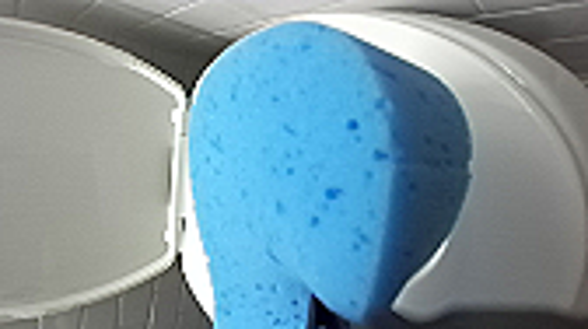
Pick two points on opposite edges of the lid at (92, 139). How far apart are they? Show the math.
Actual size ≈ 35.3 cm
Edge pixels: (92, 43), (92, 299)
Apparent size = 299 - 43 = 256 px
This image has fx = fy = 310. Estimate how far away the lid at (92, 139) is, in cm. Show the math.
Distance from the camera = focal length · actual size / apparent size = 310 · 35.3 / 256 = 42.7 cm
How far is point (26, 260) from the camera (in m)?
0.395
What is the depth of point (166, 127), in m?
0.482
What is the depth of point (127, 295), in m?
0.728
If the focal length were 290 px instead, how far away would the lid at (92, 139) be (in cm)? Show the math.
Distance from the camera = focal length · actual size / apparent size = 290 · 35.3 / 256 = 40.0 cm
